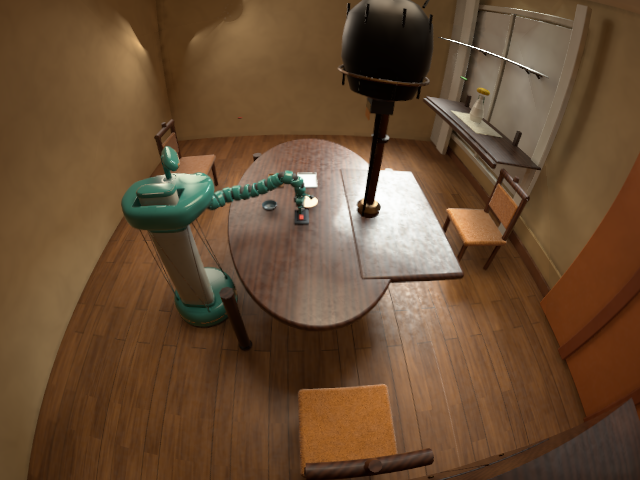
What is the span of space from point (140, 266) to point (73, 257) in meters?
0.756

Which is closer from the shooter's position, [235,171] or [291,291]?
[291,291]

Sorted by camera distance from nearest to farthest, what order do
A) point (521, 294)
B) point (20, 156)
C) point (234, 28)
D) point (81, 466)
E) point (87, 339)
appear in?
point (81, 466), point (20, 156), point (87, 339), point (521, 294), point (234, 28)

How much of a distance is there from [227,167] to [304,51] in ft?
7.152

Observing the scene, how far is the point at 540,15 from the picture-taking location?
1857mm

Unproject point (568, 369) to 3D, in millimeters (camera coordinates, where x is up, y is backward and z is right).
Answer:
(-1233, -1876, 2365)

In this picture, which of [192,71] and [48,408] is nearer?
[48,408]

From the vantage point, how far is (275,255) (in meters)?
1.788

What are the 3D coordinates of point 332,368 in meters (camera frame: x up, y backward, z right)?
(-0.955, -2.032, 0.093)

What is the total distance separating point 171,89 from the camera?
4081 mm

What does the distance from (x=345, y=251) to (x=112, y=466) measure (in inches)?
91.54

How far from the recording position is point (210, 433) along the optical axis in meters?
1.601

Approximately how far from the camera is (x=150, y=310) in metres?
2.273

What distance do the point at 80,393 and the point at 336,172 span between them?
2962 mm

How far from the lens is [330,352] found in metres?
2.129

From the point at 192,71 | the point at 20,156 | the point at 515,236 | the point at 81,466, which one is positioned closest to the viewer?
the point at 81,466

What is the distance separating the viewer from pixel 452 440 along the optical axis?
159.2 cm

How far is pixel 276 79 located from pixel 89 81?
286.7 cm

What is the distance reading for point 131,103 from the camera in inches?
121.46

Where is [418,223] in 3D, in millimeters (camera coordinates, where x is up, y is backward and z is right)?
(121, -2060, 722)

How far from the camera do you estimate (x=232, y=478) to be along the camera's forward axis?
4.555ft

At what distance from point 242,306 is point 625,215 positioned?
325.6 cm
